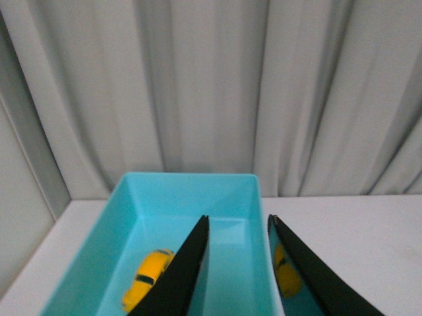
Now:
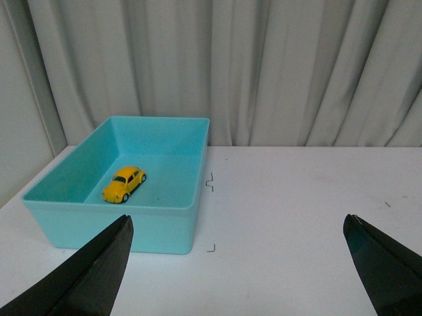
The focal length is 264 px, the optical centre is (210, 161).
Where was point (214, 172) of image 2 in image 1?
hidden
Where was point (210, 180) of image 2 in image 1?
hidden
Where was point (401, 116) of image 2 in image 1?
out of view
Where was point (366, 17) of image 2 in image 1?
out of view
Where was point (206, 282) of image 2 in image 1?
out of view
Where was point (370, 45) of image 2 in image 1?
out of view
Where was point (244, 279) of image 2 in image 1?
out of view
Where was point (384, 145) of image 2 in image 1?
out of view
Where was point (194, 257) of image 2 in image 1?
out of view
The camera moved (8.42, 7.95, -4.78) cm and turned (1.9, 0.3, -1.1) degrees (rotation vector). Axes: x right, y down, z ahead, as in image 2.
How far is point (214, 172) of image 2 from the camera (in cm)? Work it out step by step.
Same point in image 1: hidden, so can't triangulate
Depth by eye ≈ 62.0 cm
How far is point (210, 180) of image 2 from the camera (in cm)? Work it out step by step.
Same point in image 1: hidden, so can't triangulate
Depth by eye ≈ 59.0 cm
